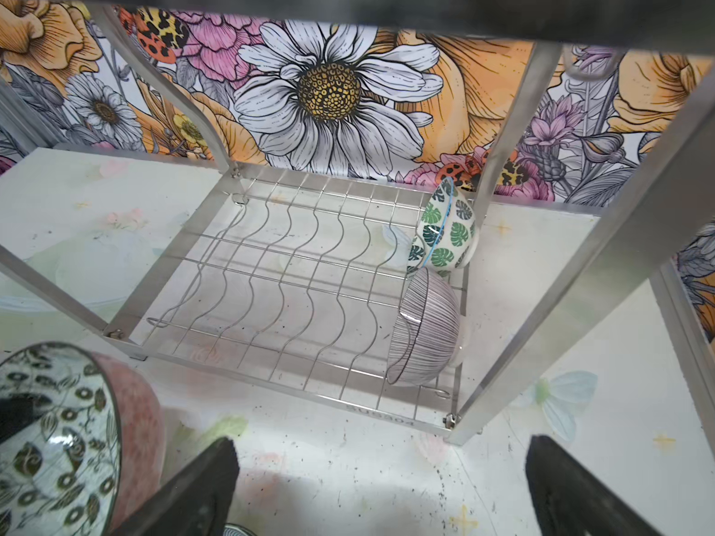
For the fingertips to be even with the grey striped bowl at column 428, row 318, the arm must advance 5.8 inches.
With respect to the fingers, the grey striped bowl is located on the right.
